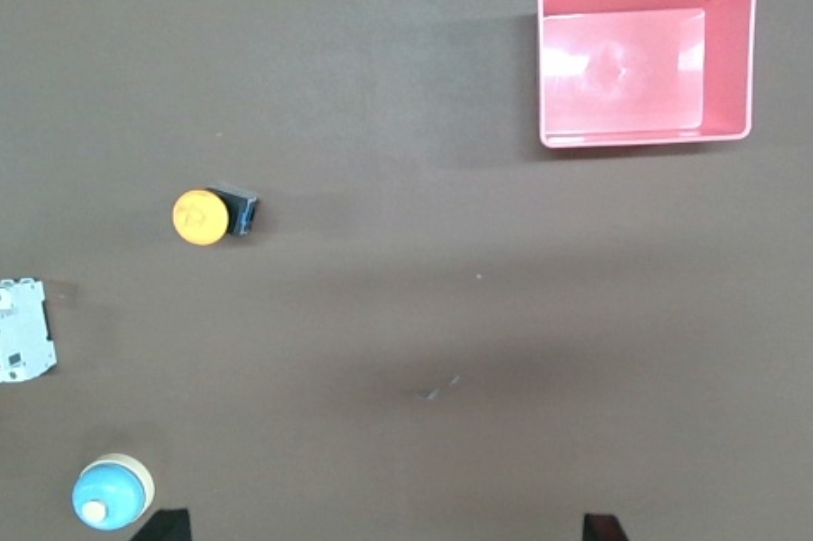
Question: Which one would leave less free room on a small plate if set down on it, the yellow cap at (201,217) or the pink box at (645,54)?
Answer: The pink box.

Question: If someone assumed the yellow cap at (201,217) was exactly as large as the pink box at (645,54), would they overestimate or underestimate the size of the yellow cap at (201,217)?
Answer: Overestimate.

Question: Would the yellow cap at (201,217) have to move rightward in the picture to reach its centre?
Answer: Yes.

